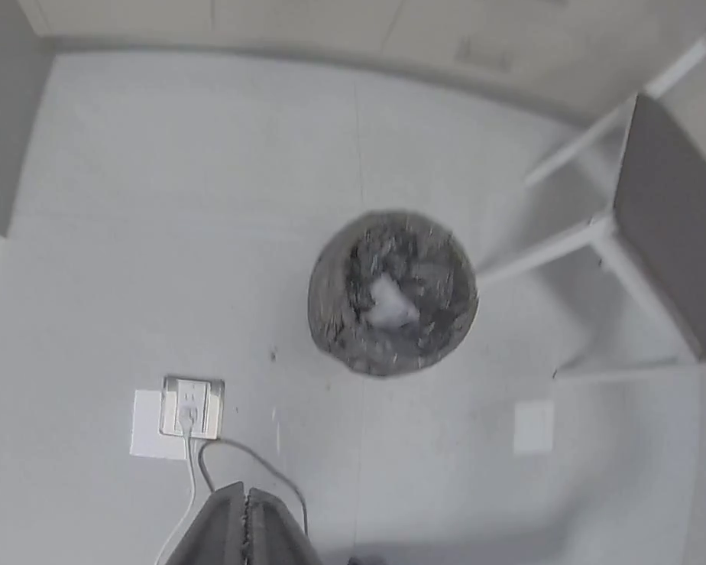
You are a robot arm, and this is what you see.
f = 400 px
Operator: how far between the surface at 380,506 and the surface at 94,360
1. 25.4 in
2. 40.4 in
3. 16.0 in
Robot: 1.
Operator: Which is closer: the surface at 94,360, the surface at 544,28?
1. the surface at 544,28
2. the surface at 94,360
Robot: 2.
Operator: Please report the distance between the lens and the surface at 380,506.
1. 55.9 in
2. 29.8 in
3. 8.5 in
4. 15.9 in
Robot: 2.
